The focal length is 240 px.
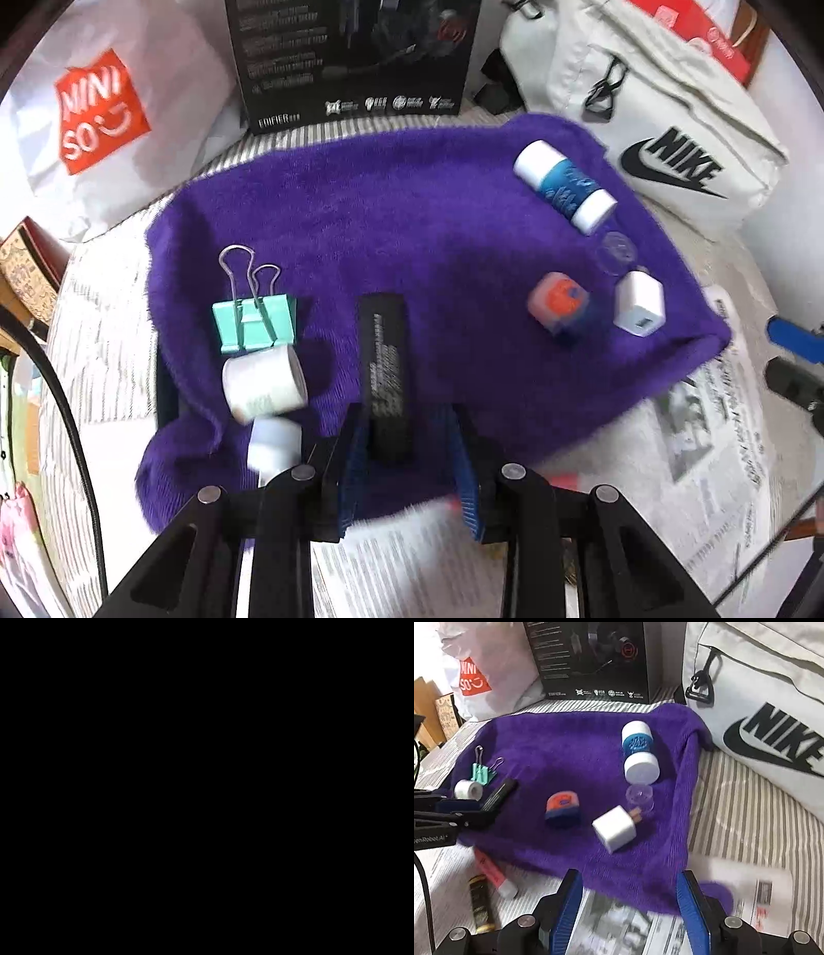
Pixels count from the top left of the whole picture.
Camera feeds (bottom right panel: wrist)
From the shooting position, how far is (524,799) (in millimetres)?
274

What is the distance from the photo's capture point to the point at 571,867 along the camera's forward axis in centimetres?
17.3

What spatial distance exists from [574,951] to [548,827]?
0.418ft

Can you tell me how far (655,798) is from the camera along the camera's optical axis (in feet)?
0.808

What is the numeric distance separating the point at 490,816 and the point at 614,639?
0.297 m

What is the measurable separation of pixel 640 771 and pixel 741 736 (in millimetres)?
118

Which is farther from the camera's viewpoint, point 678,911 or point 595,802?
point 595,802

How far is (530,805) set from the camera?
265mm

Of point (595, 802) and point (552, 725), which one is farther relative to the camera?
point (552, 725)

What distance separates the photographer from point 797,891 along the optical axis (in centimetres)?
15.9

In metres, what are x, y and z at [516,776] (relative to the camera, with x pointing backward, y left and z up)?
(-0.305, 0.139, 0.020)

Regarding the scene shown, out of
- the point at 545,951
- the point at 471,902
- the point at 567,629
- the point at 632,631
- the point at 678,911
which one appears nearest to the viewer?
the point at 545,951

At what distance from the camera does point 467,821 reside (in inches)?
8.42

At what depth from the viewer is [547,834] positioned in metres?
0.236

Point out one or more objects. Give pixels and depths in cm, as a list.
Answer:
- dark tube (481, 904): 18.6 cm
- Nike bag (800, 716): 16.9 cm
- black headset box (590, 636): 31.4 cm
- pink tube (491, 873): 20.7 cm
- charger (615, 828): 19.9 cm

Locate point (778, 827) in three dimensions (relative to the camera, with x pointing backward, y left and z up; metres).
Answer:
(-0.206, -0.166, -0.037)

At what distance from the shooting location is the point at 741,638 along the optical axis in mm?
192

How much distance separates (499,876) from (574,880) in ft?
0.477
